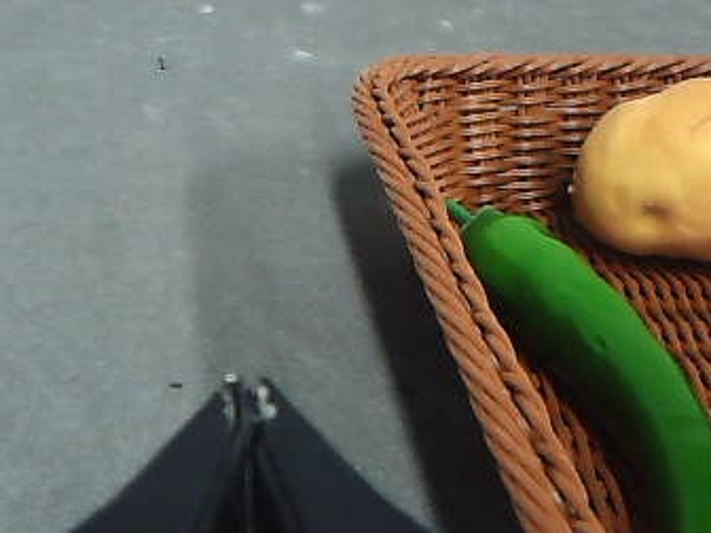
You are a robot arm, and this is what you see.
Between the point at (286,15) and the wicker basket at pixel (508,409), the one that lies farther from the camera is the point at (286,15).
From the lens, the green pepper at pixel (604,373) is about 27.6 cm away.
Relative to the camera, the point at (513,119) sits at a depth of 38.4 cm.
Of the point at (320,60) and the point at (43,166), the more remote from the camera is the point at (320,60).
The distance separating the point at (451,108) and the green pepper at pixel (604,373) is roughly 13.9 cm.
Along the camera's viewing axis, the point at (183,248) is 35.9 cm out.
